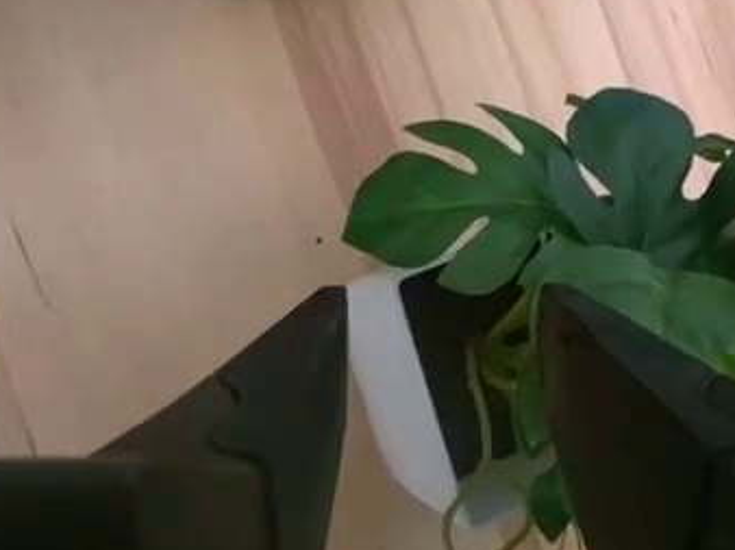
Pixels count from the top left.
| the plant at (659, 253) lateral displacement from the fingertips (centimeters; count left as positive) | -5 |
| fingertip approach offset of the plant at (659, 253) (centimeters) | 3 |
